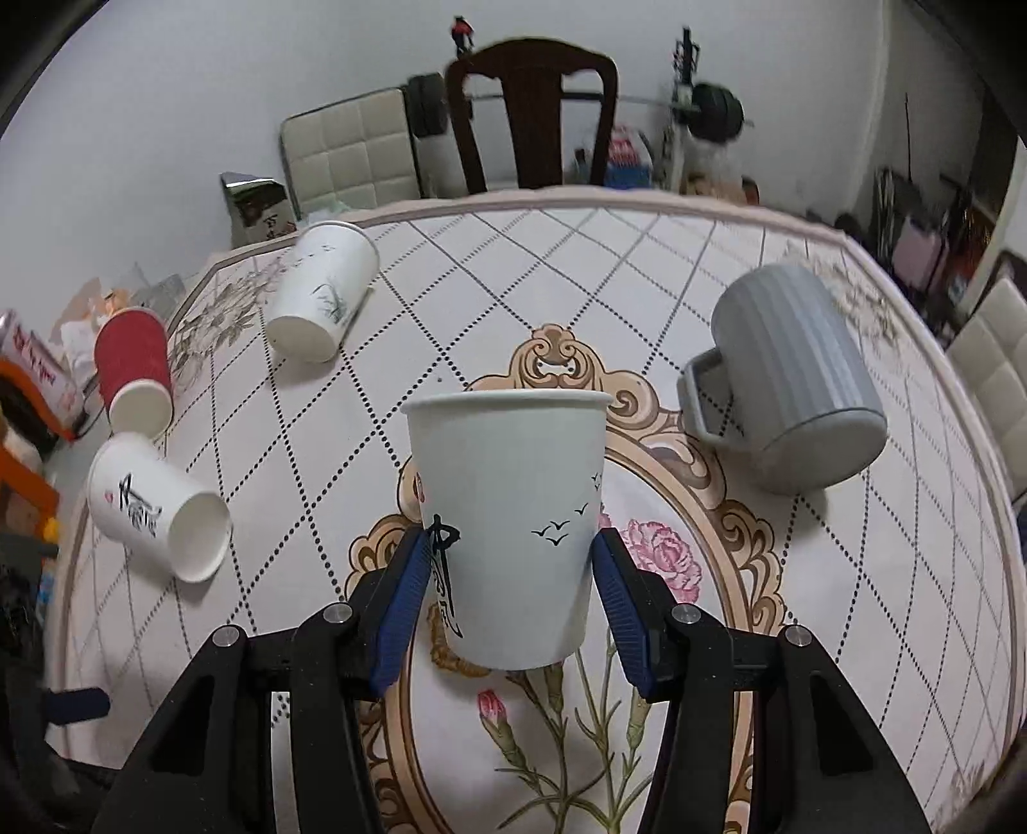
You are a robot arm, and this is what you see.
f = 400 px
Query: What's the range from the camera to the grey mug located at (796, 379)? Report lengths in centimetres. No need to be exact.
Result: 14 centimetres
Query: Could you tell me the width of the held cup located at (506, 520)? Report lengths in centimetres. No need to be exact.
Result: 5 centimetres
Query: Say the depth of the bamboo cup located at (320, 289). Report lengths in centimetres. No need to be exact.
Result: 22 centimetres
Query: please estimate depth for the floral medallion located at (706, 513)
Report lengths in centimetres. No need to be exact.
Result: 18 centimetres
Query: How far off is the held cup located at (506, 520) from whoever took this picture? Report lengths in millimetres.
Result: 100 millimetres
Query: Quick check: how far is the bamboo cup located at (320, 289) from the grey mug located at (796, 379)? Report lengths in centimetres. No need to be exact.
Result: 27 centimetres
